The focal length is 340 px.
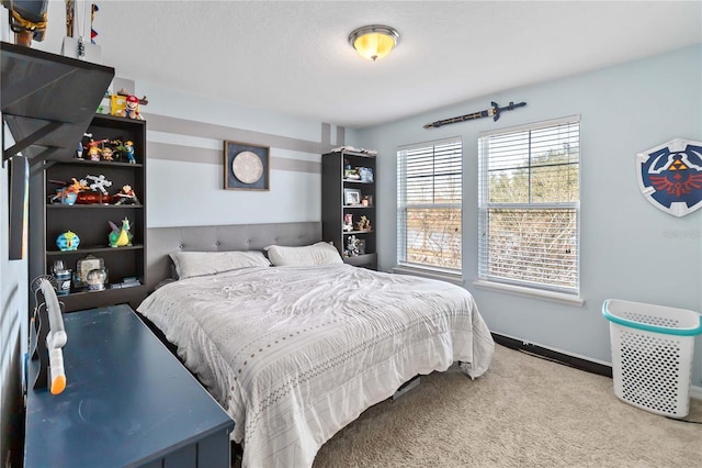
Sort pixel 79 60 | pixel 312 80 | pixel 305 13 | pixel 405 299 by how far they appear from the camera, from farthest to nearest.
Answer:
pixel 312 80, pixel 405 299, pixel 305 13, pixel 79 60

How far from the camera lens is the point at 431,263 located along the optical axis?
13.3ft

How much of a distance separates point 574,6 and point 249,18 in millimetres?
1827

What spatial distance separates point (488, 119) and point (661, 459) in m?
2.85

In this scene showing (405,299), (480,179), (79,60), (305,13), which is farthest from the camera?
(480,179)

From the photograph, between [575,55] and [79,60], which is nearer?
[79,60]

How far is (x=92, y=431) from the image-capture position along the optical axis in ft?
3.05

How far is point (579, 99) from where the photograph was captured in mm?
2850

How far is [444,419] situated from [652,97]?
2711mm

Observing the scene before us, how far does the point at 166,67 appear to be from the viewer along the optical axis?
2.67 m

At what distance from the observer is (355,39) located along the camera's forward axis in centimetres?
218

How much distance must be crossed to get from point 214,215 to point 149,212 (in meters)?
0.58

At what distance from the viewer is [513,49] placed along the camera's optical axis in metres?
2.39

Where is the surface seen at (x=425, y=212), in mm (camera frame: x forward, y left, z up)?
(4090, -883, 255)

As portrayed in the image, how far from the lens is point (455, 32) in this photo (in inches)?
84.7

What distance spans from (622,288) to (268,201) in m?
3.39

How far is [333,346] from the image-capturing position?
5.64ft

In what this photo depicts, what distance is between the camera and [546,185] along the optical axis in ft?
10.1

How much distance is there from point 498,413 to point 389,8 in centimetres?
253

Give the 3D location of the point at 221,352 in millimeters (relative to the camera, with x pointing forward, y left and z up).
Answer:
(1666, 632, -573)

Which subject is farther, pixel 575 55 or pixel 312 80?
pixel 312 80

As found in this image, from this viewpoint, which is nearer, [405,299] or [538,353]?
[405,299]

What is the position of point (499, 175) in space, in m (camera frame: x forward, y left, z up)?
(3.37, -1.46, 0.58)
